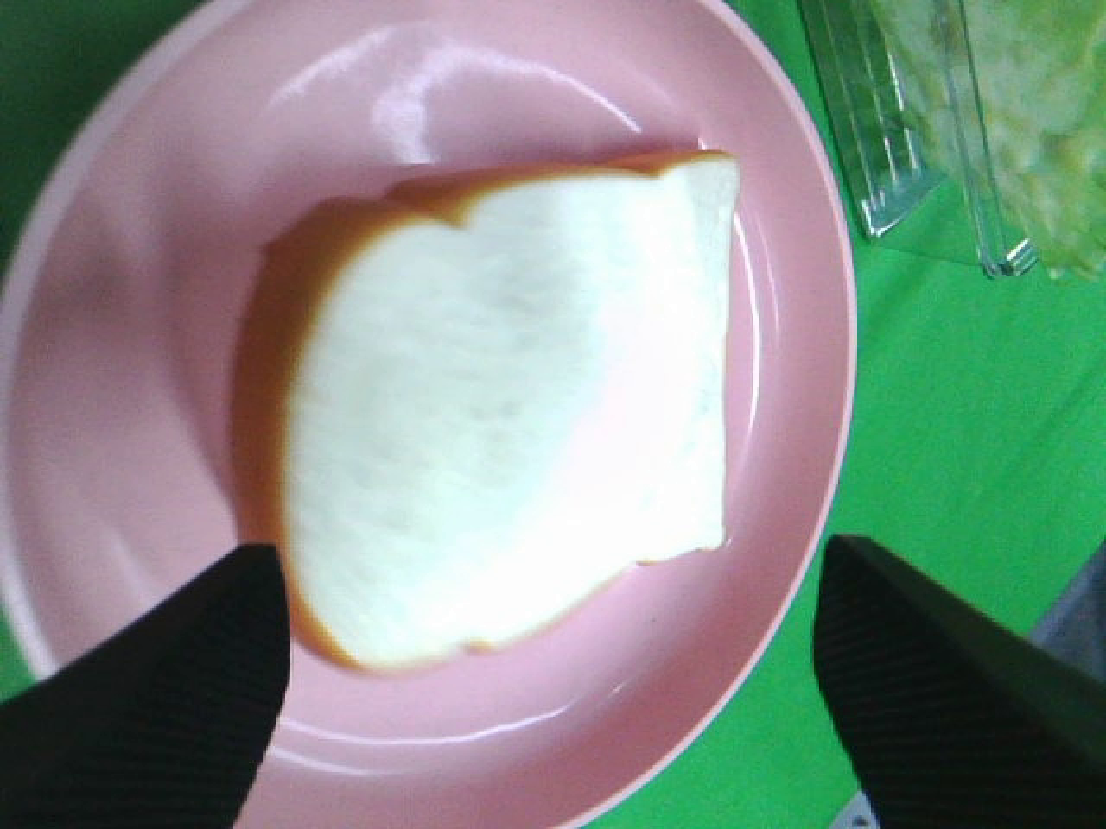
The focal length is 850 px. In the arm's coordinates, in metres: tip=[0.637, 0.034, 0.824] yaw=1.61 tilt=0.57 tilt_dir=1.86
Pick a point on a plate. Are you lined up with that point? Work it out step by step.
Plate: pixel (270, 107)
Where the gripper would land: (382, 474)
Offset right in the picture: about -0.015 m
Offset up in the picture: about 0.070 m
Picture right, in the arm's axes = (cos(yaw), sin(yaw)) = (cos(1.61), sin(1.61)) = (-0.039, 0.999)
Picture up, in the arm's axes = (-sin(yaw), cos(yaw)) = (-0.999, -0.039)
Move = offset right * picture right + offset up * picture up = -0.015 * (-0.039, 0.999) + 0.070 * (-0.999, -0.039) = (-0.069, -0.018) m
Goal = tip + move = (0.637, 0.034) + (-0.069, -0.018) = (0.568, 0.016) m
Length of the move = sqrt((-0.069)^2 + (-0.018)^2) = 0.071 m
Lined up (within 0.02 m)? 0.071 >= 0.02, so no
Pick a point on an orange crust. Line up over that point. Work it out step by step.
Orange crust: pixel (305, 259)
Where the gripper would land: (382, 474)
Offset right in the picture: about -0.011 m
Offset up in the picture: about 0.042 m
Picture right, in the arm's axes = (cos(yaw), sin(yaw)) = (cos(1.61), sin(1.61)) = (-0.039, 0.999)
Picture up, in the arm's axes = (-sin(yaw), cos(yaw)) = (-0.999, -0.039)
Move = offset right * picture right + offset up * picture up = -0.011 * (-0.039, 0.999) + 0.042 * (-0.999, -0.039) = (-0.042, -0.013) m
Goal = tip + move = (0.637, 0.034) + (-0.042, -0.013) = (0.595, 0.021) m
Length of the move = sqrt((-0.042)^2 + (-0.013)^2) = 0.044 m
Already lined up (within 0.02 m)? 0.044 >= 0.02, so no
